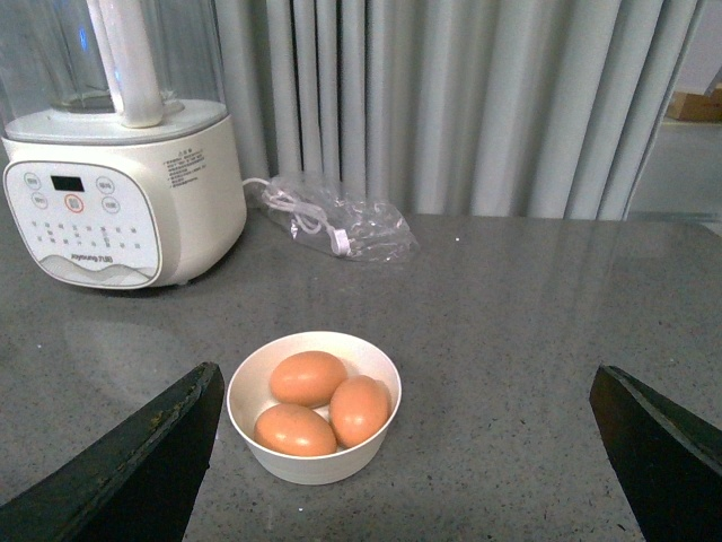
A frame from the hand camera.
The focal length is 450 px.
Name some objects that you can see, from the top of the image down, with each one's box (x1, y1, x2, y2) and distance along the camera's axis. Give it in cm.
- gray curtain: [217, 0, 697, 219], 63.4 cm
- clear plastic bag: [244, 174, 419, 262], 62.4 cm
- white power cord: [243, 177, 350, 256], 61.9 cm
- white bowl: [227, 331, 402, 486], 32.7 cm
- brown egg: [270, 351, 347, 409], 33.0 cm
- brown egg: [329, 375, 390, 447], 30.3 cm
- brown egg: [254, 404, 337, 456], 28.7 cm

